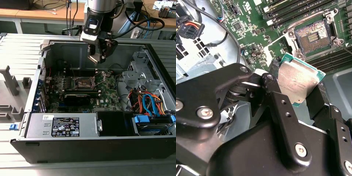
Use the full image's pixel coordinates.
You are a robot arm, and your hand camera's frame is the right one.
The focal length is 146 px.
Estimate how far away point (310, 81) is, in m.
0.14
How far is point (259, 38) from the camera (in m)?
0.28
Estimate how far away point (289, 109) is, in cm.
8.6
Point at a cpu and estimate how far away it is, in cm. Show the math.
Location: (299, 78)
Edge pixels: (279, 64), (311, 91)
Size in pixels = sqrt((311 - 279)^2 + (91 - 64)^2) = 42 px
Physical size: about 4.2 cm
Depth = focal length * physical size / size in pixels = 146 * 4.2 / 42 = 14.6 cm
